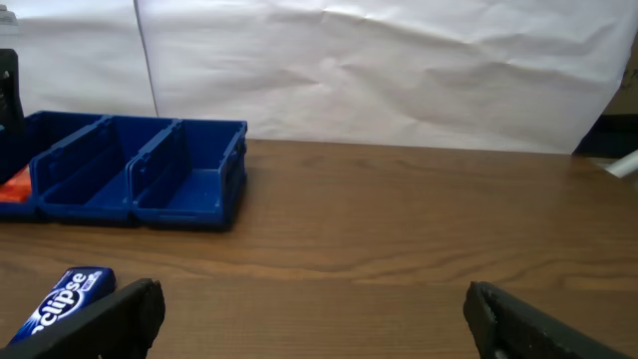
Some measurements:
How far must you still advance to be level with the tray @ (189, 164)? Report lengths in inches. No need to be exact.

The gripper's remaining advance to be level with the tray @ (189, 164) is 14 in.

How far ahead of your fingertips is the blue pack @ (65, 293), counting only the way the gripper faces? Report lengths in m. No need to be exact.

The blue pack @ (65, 293) lies ahead of the gripper tips, along the gripper axis, by 0.11 m.

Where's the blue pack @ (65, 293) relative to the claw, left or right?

To line up with the blue pack @ (65, 293), the gripper must shift left.

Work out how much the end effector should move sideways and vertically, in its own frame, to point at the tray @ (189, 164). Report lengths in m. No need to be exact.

In the gripper's frame, pointing the fingers straight at the tray @ (189, 164) calls for a shift of 0.20 m to the left and 0.13 m down.

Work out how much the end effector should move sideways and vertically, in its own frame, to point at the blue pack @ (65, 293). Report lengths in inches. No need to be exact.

To line the gripper up with the blue pack @ (65, 293) in its own frame, it should move 8 in to the left and 5 in down.

